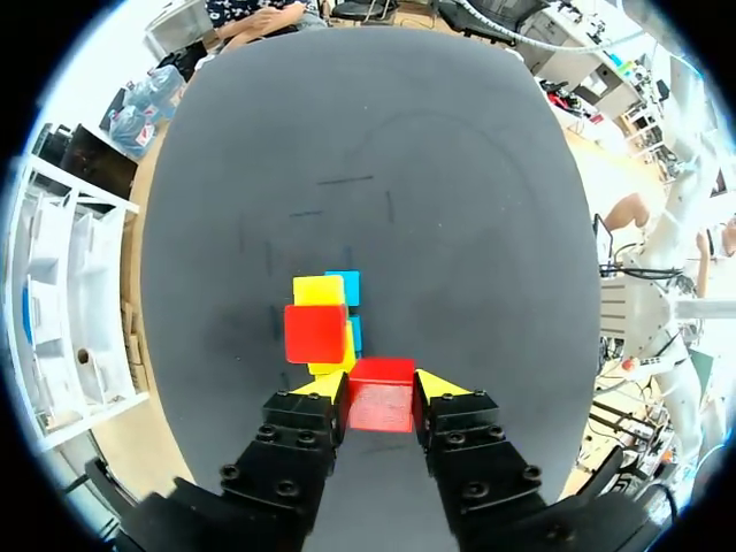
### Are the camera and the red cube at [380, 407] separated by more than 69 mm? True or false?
True.

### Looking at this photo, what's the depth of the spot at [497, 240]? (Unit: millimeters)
253

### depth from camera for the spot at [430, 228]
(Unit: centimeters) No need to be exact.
25

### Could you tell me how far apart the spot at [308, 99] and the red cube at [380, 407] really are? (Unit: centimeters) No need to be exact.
34

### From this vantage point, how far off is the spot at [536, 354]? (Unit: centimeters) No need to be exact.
25

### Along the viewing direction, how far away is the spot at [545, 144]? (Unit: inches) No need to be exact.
11

